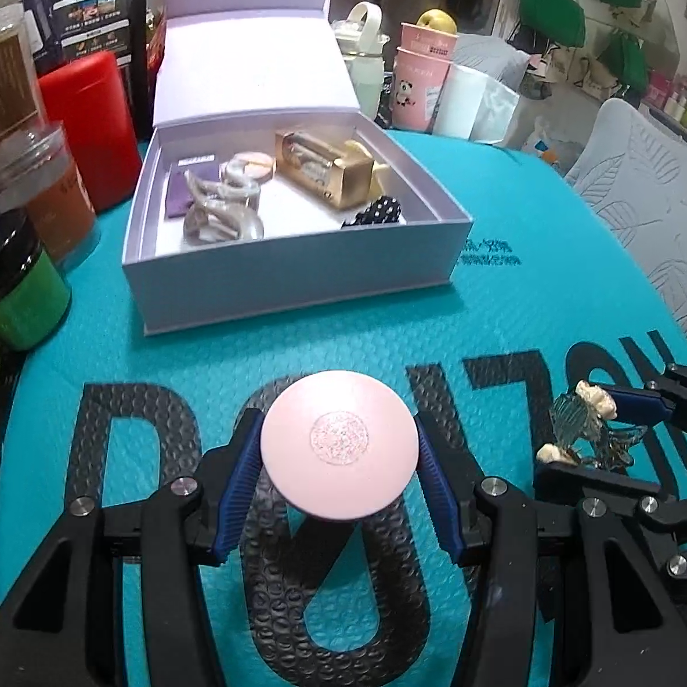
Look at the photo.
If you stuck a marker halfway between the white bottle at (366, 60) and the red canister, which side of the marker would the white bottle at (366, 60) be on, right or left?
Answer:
Right
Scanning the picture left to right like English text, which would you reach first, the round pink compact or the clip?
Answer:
The round pink compact
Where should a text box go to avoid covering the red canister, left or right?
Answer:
Right
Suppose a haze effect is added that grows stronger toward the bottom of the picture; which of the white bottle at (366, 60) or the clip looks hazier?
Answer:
The clip
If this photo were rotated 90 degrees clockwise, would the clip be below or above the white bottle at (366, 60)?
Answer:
Below
